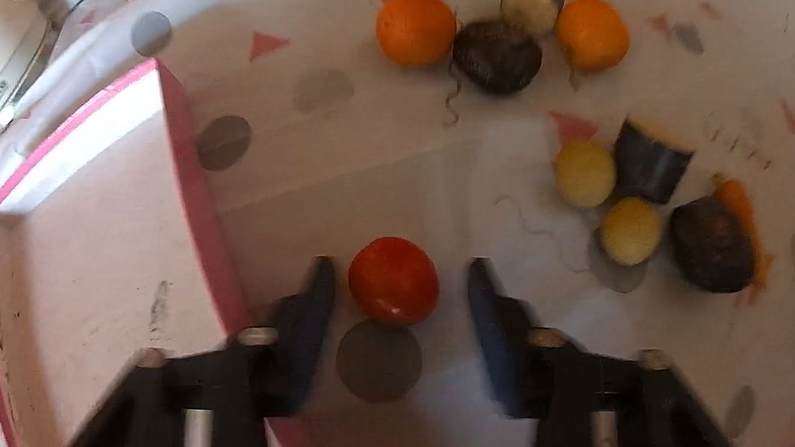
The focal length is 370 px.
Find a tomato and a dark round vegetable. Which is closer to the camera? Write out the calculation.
Tomato: at (394, 283), depth ~ 11.1 cm
Dark round vegetable: at (497, 56), depth ~ 15.8 cm
Compare the depths: 11.1 < 15.8
Closer to the camera: tomato
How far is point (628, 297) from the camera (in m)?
0.12
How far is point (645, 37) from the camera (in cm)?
19.2
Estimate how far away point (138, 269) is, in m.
0.13
